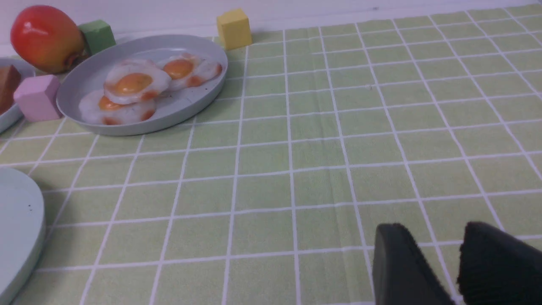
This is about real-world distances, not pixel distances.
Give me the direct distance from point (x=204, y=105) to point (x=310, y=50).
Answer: 16.1 cm
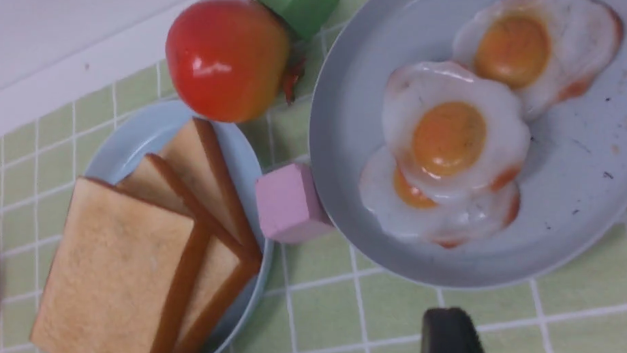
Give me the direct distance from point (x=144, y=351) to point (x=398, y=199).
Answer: 17.2 cm
